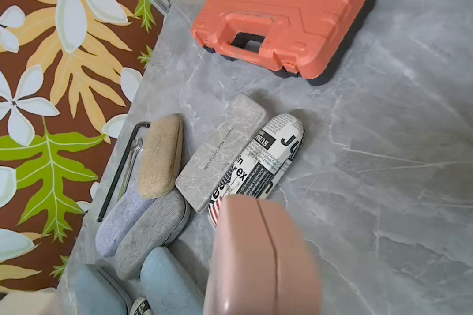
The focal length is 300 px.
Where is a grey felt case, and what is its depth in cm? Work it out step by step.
Location: (238, 125)
Opposite edges: (186, 199), (255, 102)
Apparent size = sqrt((255 - 186)^2 + (199 - 102)^2) = 119 px
Actual size: about 15.7 cm
Distance = focal length * actual size / apparent size = 300 * 15.7 / 119 = 39.6 cm
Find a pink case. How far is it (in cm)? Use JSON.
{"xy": [265, 292], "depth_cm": 8.0}
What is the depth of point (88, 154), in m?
0.67
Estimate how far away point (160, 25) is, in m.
0.76
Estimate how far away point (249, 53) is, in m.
0.42
